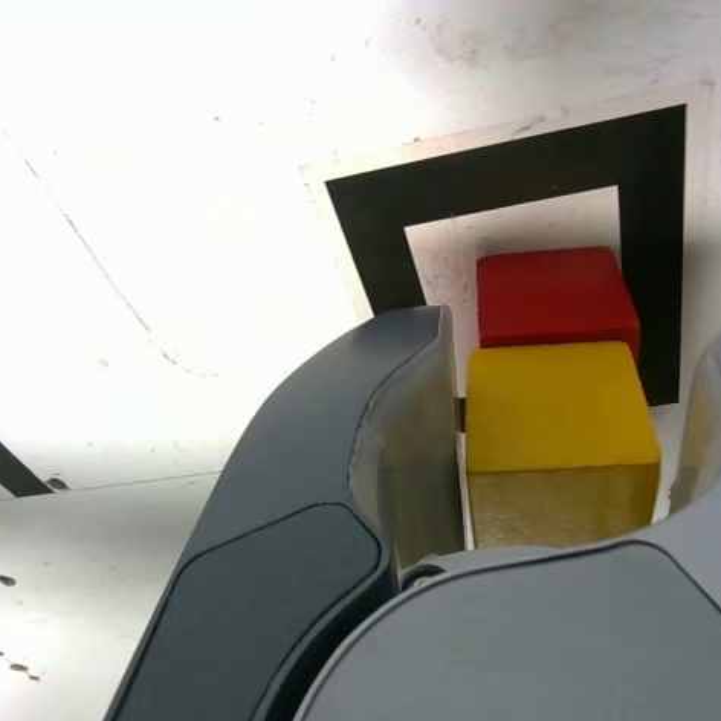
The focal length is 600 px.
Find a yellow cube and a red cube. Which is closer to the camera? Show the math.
Yellow cube: pixel (564, 462), depth ≈ 12.0 cm
Red cube: pixel (553, 297), depth ≈ 16.1 cm
Depths: 12.0 < 16.1
Closer to the camera: yellow cube
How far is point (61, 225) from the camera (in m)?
0.178
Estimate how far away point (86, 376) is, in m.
0.218
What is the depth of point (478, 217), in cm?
17.3
